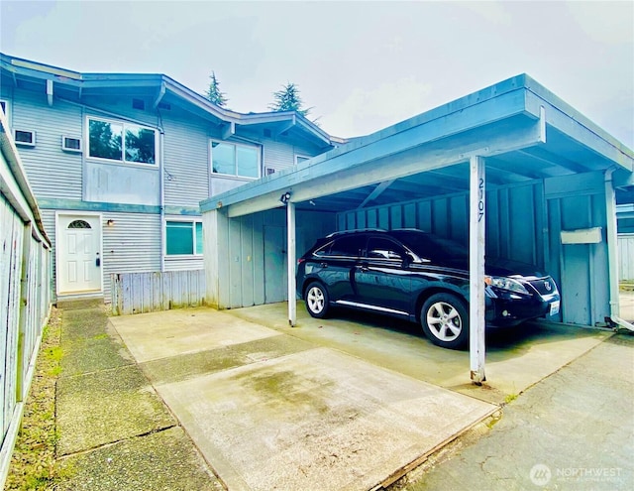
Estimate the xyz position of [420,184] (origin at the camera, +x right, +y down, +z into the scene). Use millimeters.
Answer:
(1828, -1067, 5828)

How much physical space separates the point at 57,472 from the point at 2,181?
177 cm

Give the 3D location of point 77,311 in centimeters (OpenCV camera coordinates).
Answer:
(-567, 157, 782)

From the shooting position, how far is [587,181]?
533cm

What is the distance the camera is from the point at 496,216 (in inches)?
246

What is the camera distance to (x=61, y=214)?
28.7ft

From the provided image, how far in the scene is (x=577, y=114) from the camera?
133 inches

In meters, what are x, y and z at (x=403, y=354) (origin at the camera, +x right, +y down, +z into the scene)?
(1.12, 1.41, 4.28)

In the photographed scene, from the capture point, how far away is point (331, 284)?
20.5ft

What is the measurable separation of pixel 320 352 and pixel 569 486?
2.86 metres

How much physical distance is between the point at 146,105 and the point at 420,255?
379 inches

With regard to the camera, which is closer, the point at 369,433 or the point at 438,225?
the point at 369,433

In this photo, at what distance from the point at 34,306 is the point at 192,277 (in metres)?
4.47

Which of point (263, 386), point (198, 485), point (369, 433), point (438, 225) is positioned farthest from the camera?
point (438, 225)

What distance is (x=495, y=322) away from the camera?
13.5 ft

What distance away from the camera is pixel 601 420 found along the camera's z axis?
8.64 feet

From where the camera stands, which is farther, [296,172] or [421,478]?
[296,172]

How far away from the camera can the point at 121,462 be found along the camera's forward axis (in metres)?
2.13

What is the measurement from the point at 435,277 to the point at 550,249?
2740 mm

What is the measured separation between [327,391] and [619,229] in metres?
12.3

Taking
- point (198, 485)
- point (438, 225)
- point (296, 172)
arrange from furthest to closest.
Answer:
point (438, 225) → point (296, 172) → point (198, 485)

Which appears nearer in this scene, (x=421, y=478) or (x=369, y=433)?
(x=421, y=478)

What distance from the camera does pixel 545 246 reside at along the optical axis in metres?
5.76
